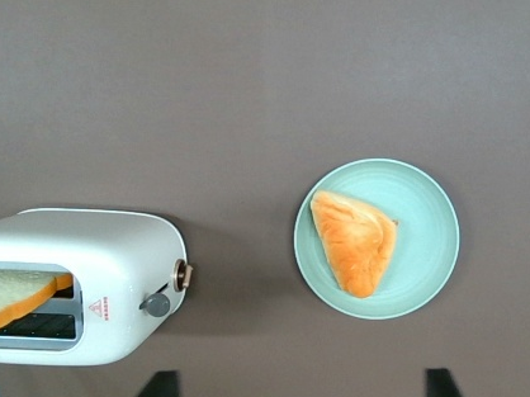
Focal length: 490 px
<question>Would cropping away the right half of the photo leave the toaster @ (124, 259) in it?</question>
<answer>Yes.</answer>
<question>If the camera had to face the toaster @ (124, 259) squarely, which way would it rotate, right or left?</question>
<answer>Left.</answer>
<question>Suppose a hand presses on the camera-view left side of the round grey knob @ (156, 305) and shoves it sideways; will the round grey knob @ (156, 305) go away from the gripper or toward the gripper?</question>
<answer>Toward the gripper.</answer>
